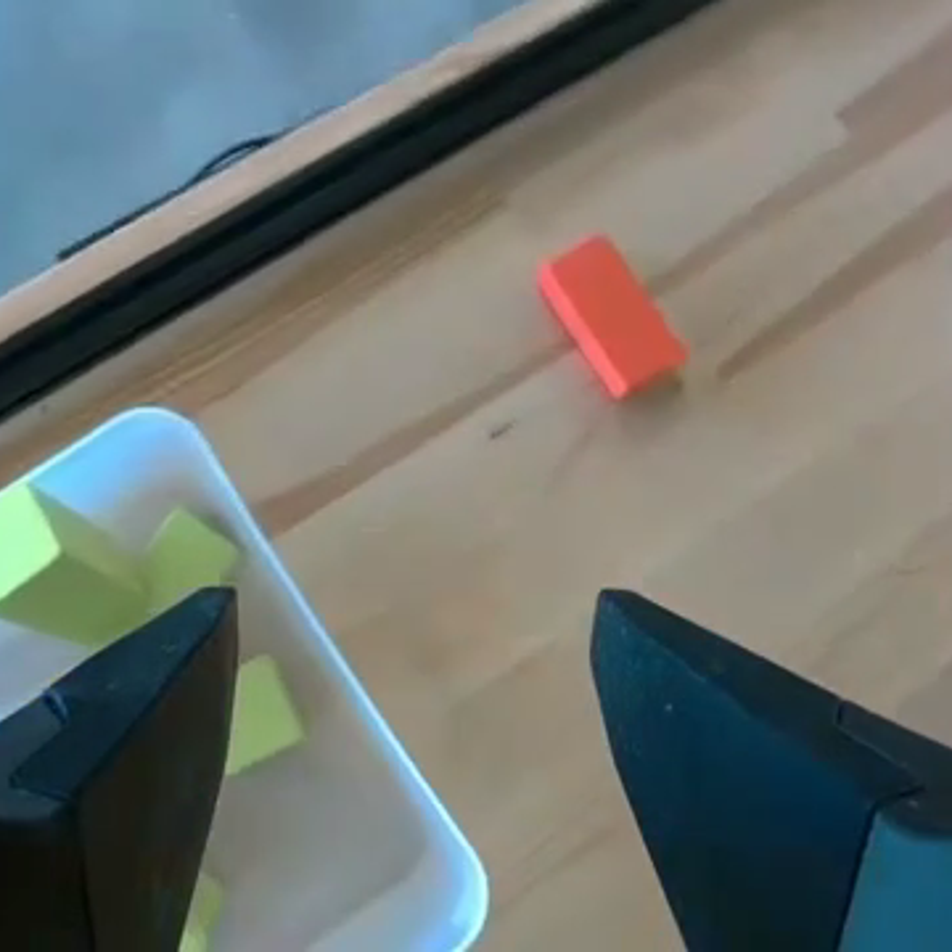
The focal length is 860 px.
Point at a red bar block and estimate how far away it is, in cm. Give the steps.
Location: (596, 294)
Edge pixels: (566, 251), (654, 380)
Size in the image = √((654 − 566)² + (380 − 251)²) = 156 px
Actual size ≈ 6.1 cm
Distance from the camera = focal length × actual size ÷ size in the image = 860 × 6.1 ÷ 156 = 33.6 cm
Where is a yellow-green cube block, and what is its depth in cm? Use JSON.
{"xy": [48, 577], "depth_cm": 25.2}
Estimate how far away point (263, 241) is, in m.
0.34
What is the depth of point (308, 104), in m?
1.34
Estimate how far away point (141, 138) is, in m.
1.32
